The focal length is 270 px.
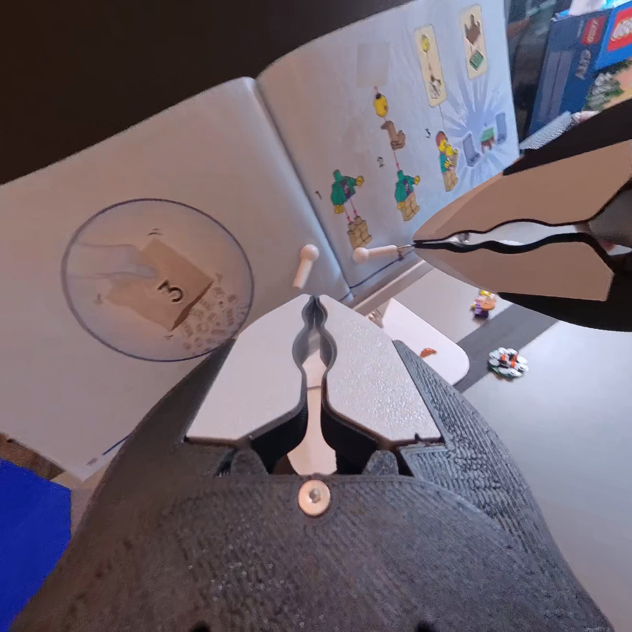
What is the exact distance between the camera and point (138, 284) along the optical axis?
12.7 centimetres

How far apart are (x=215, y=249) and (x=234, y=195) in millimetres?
28

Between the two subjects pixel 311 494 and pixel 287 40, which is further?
pixel 287 40

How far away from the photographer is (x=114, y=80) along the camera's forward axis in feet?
0.36

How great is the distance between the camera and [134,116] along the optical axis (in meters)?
0.11

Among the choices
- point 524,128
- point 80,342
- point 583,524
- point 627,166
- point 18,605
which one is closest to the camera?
point 627,166

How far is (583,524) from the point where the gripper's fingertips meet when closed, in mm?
254

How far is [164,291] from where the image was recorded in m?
0.13

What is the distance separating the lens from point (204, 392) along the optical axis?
7.5 centimetres

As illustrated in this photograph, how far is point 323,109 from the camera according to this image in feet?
0.45

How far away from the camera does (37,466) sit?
1.835 feet

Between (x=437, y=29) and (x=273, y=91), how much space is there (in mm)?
111

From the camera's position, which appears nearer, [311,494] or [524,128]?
[311,494]

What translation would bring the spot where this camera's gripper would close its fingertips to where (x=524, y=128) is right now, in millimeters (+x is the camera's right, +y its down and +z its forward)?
(348, -302, 297)

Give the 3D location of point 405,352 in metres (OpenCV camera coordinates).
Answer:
(0.030, 0.012, 0.090)

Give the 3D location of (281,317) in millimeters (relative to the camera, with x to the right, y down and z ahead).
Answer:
(-14, 1, 107)

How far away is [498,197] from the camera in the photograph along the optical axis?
0.13m

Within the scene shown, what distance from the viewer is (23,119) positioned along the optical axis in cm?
10.2

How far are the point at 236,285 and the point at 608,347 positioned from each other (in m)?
0.36

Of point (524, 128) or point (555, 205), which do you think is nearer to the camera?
point (555, 205)

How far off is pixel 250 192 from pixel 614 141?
0.491ft

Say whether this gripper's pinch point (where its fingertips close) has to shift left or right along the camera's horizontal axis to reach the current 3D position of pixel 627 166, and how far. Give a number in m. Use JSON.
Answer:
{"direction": "right", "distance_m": 0.119}

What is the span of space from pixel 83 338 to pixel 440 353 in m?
0.31

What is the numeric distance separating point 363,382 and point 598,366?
31.2 cm

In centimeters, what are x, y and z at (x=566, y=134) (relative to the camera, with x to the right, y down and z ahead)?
(10.3, -7.5, 10.9)

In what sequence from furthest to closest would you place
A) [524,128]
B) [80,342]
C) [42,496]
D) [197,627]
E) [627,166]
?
[524,128] > [42,496] > [80,342] > [627,166] > [197,627]

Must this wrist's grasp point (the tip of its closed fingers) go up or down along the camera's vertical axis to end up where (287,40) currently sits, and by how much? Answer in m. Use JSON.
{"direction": "up", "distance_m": 0.123}
